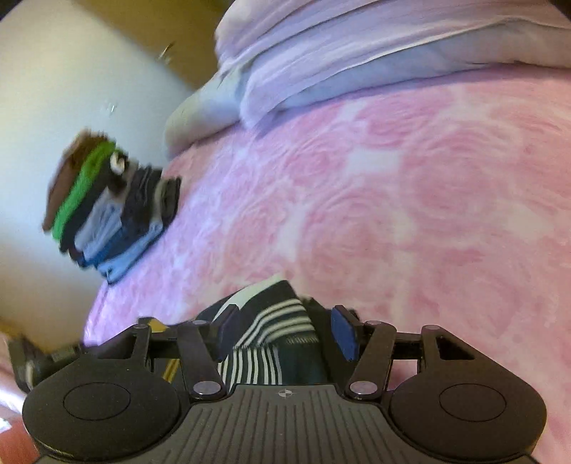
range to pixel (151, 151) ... 158.8 centimeters
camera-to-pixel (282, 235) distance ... 32.7 centimeters
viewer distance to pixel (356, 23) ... 25.7 centimeters
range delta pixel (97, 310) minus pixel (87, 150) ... 18.9 centimeters
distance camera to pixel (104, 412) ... 3.9 centimeters
